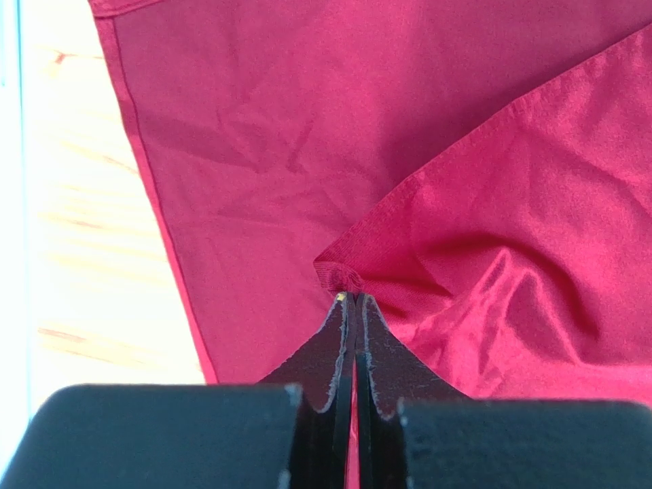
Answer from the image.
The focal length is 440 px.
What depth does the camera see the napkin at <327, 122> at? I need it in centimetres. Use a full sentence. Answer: The z-distance from the camera to the napkin at <327, 122> is 23.9 centimetres.
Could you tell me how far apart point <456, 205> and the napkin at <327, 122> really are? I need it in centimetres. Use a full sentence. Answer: Point <456, 205> and the napkin at <327, 122> are 8.2 centimetres apart.
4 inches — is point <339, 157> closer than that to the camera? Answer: No.
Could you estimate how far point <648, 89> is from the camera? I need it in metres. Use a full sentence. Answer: Point <648, 89> sits 0.204 metres from the camera.
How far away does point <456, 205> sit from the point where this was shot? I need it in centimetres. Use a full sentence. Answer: Point <456, 205> sits 22.6 centimetres from the camera.
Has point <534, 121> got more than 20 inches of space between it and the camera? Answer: No.
